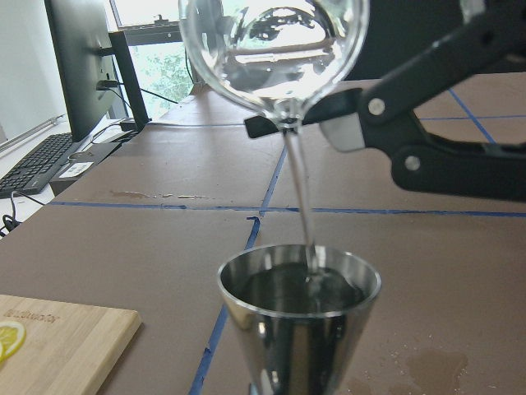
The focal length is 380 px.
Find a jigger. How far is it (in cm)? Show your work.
Pixel: (282, 341)
Edges: (232, 319), (366, 319)
Size in the image = 366 - 232 = 134 px
Actual size ≈ 6.7 cm
Distance from the camera = focal length * actual size / size in the image = 380 * 6.7 / 134 = 19.0 cm
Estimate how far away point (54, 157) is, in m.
1.12
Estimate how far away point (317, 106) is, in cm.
12.1
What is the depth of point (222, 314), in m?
0.42
